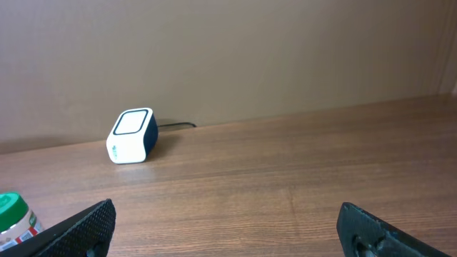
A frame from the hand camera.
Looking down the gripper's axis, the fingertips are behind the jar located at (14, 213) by 155 millimeters.
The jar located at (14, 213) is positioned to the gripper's left.
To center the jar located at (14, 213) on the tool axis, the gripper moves 281 millimeters left and 159 millimeters down.
